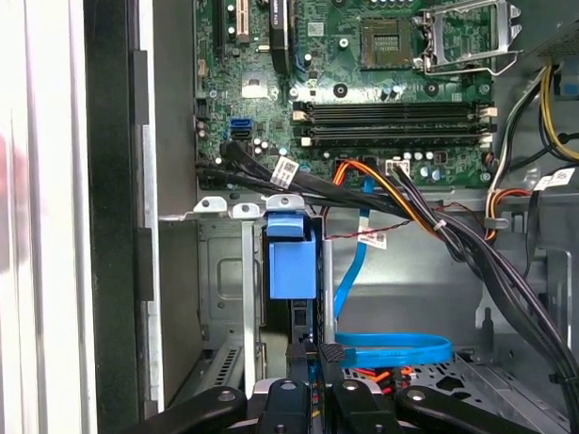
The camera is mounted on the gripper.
<question>Could you estimate how far the spot at [528, 318] is from the camera?
1) 20.3 centimeters
2) 40.4 centimeters
3) 28.6 centimeters
4) 56.9 centimeters</question>
<answer>1)</answer>
<question>What is the depth value of the spot at [246, 118]?
1) 7.6 centimeters
2) 30.8 centimeters
3) 15.2 centimeters
4) 62.2 centimeters</question>
<answer>2)</answer>
<question>Does the spot at [131, 354] sit beyond the 7.2 centimeters mark from the camera?
1) No
2) Yes</question>
<answer>2)</answer>
<question>What is the distance between the spot at [528, 318] and the spot at [125, 161], measured point to point?
1) 35.6 centimeters
2) 22.0 centimeters
3) 57.9 centimeters</question>
<answer>2)</answer>
<question>So how far is the spot at [383, 226] from the spot at [246, 118]?
1) 14.1 centimeters
2) 9.9 centimeters
3) 20.1 centimeters
4) 28.7 centimeters</question>
<answer>1)</answer>
